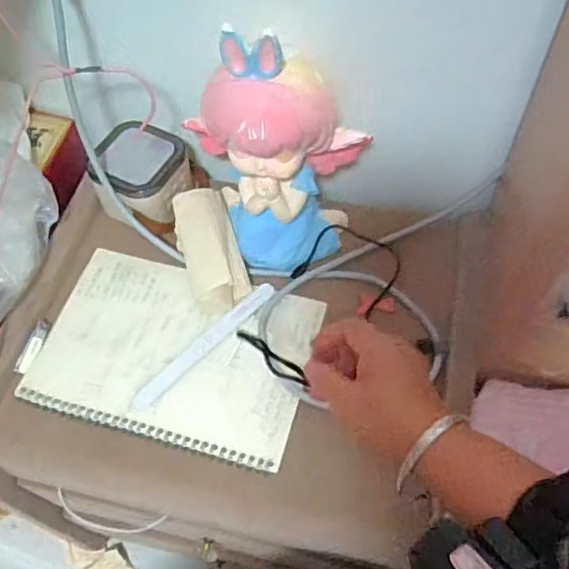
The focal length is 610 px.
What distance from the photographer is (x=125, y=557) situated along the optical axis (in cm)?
87.9

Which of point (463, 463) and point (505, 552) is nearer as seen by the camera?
point (505, 552)

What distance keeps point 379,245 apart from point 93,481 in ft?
1.160

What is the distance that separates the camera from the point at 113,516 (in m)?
0.595

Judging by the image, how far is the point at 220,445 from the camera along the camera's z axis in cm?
52.2

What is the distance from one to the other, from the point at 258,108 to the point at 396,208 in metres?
0.244

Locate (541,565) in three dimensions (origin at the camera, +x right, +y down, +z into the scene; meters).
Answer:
(0.129, 0.141, 0.305)

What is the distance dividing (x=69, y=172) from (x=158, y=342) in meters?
0.238

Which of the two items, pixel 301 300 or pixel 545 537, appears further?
pixel 301 300

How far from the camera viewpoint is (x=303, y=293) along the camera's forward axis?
0.606 metres

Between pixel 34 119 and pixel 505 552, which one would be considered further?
pixel 34 119

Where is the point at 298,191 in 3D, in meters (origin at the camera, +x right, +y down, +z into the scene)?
(0.013, -0.088, 0.571)

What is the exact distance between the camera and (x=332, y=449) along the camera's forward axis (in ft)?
1.686

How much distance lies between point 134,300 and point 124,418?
12.5cm

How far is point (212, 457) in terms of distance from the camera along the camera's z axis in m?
0.522

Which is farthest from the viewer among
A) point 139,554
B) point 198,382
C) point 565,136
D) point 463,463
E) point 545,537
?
point 139,554

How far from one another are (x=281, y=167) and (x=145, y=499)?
1.075ft

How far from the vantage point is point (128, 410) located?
53.6cm

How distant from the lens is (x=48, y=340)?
582 millimetres

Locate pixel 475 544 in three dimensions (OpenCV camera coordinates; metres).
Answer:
(0.101, 0.137, 0.321)

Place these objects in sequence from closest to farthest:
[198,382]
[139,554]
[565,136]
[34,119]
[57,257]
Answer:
[565,136] → [198,382] → [57,257] → [34,119] → [139,554]

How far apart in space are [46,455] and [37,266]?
0.180 meters

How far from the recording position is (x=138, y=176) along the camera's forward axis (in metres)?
0.608
